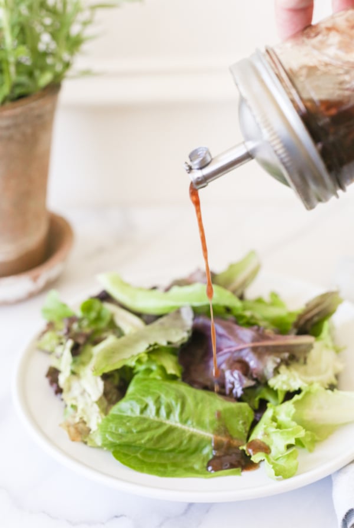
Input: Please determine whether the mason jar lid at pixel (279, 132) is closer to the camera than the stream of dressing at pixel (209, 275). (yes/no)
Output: yes
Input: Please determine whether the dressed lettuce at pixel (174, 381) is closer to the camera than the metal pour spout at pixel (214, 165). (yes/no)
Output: no
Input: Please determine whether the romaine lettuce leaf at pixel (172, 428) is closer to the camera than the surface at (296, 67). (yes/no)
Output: no
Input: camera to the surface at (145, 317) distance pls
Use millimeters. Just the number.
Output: 691
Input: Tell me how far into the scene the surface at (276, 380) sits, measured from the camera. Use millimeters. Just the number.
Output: 610
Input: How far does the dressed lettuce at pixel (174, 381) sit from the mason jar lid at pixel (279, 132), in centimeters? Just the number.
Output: 19.0
